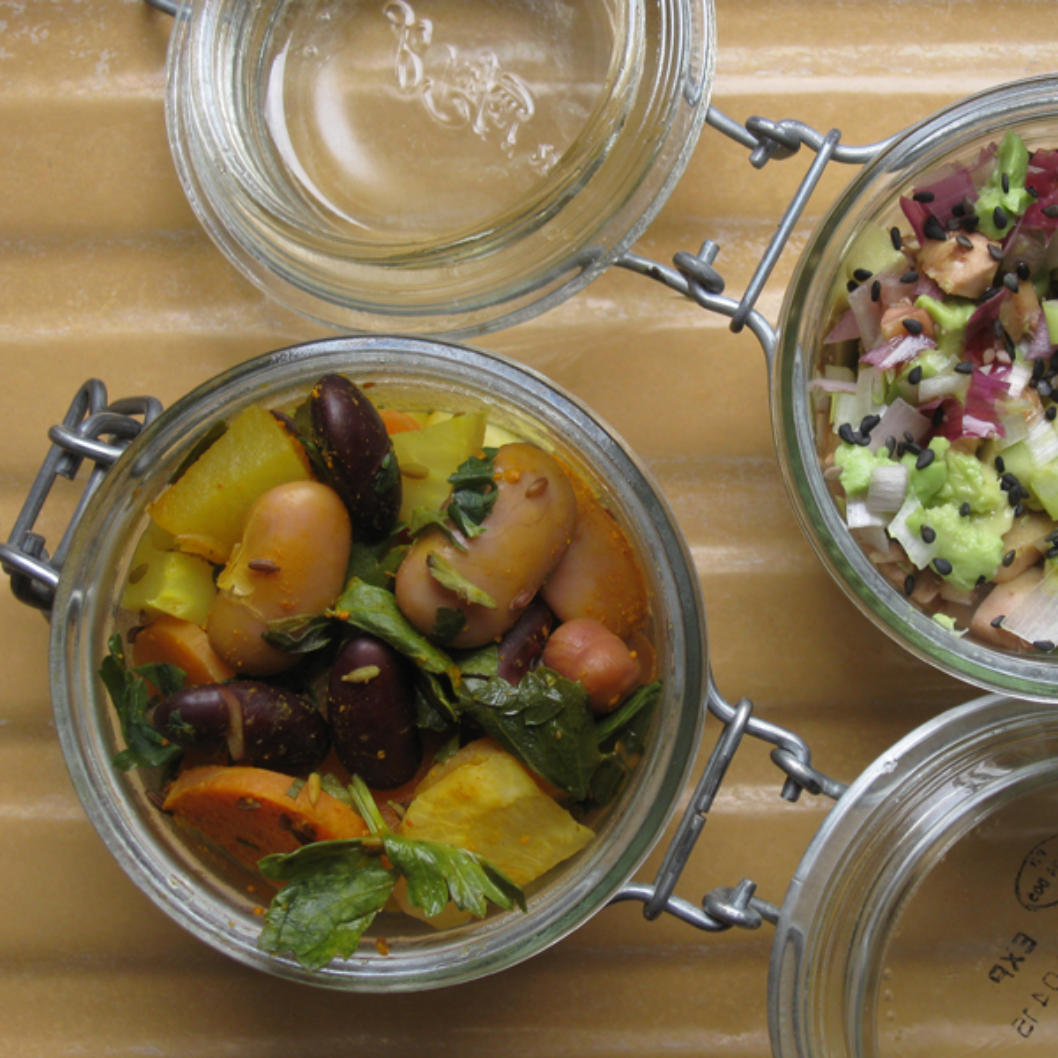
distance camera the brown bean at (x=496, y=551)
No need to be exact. 19 cm
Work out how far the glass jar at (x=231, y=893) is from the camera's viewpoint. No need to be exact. 21 cm
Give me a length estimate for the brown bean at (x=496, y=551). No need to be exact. 3 cm
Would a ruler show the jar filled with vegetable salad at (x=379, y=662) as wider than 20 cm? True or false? false
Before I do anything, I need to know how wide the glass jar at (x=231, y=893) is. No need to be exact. 9 cm
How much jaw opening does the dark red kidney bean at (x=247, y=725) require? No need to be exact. 1 cm
